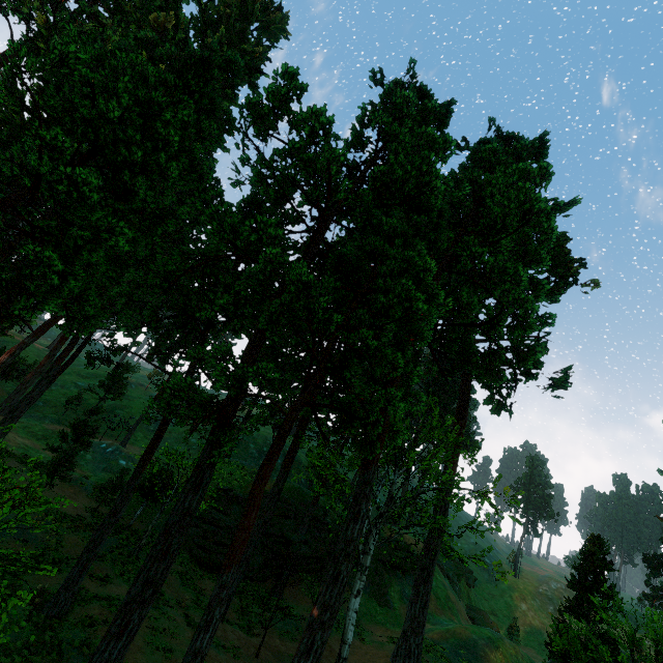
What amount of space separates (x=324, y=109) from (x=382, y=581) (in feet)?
141

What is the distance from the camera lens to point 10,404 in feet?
117

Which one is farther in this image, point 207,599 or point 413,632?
point 413,632

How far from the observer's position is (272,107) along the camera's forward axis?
1488 cm

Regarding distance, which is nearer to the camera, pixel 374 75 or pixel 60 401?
pixel 374 75

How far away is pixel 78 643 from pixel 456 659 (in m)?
28.4

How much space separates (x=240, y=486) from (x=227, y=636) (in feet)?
51.6

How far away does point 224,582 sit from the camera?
30.5ft

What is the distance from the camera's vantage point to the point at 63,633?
41.0 ft

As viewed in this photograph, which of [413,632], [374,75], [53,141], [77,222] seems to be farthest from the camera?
[413,632]

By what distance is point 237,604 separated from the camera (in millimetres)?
22812

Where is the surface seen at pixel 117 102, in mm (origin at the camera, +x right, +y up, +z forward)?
(-6473, 6944, 10031)

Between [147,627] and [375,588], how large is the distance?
27067 millimetres

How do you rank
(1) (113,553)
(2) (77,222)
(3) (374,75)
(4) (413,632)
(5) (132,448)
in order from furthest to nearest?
1. (5) (132,448)
2. (4) (413,632)
3. (3) (374,75)
4. (1) (113,553)
5. (2) (77,222)

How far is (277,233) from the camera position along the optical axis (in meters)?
14.4

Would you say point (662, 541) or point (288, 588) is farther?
point (662, 541)

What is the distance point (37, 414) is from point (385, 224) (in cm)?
4648

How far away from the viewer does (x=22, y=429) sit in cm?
3391

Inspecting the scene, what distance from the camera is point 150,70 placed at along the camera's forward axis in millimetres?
11898

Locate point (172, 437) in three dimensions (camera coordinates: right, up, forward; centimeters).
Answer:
(-2518, -1682, 5250)

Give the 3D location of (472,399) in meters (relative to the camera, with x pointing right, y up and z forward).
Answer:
(29.78, -14.29, 69.81)

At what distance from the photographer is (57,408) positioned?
141 feet

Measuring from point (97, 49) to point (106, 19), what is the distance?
115 ft
